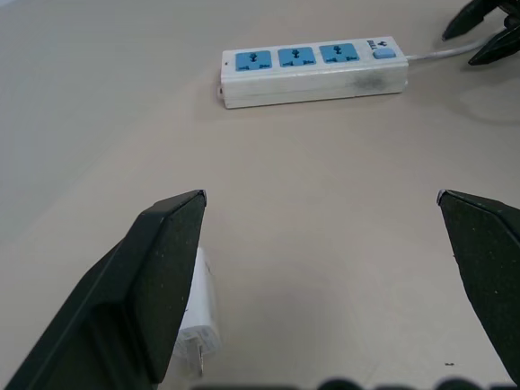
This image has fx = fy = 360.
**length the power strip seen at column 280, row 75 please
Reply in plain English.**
Roughly 173 mm at its longest.

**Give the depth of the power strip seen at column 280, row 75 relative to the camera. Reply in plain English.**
Somewhere near 327 mm.

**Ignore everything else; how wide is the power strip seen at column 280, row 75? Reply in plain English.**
Approximately 58 mm.

